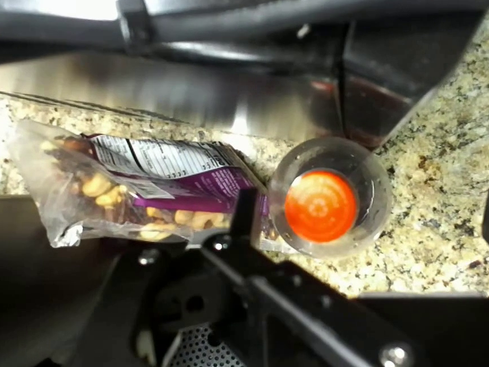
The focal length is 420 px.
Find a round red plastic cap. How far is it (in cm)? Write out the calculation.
Pixel: (319, 204)
Edge pixels: (284, 206), (356, 206)
Span in pixels = 356 - 284 = 72 px
Real span ~ 2.9 cm
Distance = focal length * real span / span in pixels = 420 * 2.9 / 72 = 16.9 cm
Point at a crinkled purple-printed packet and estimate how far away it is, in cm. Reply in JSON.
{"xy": [148, 190], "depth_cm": 27.3}
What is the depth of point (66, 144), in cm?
29.4
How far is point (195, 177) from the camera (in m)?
0.33
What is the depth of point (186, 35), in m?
0.10
